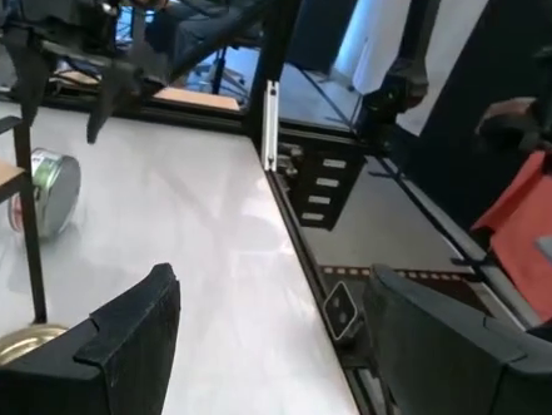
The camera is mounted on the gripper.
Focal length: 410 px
Behind pixel (437, 331), at a greater camera distance, sits pixel (113, 133), by 533mm.
Depth-wise, pixel (467, 35) exceeds pixel (209, 394) by 2111mm.
The photo places pixel (179, 390) at a depth of 310mm.
